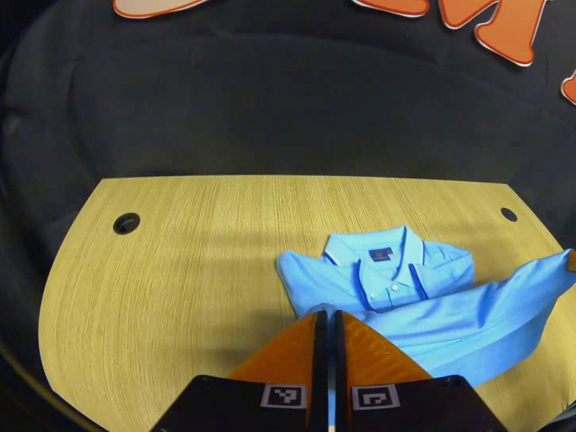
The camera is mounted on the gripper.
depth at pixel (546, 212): 499 mm.
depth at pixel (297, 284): 317 mm.
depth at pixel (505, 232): 410 mm.
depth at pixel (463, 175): 506 mm.
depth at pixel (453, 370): 190 mm.
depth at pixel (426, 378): 67 mm.
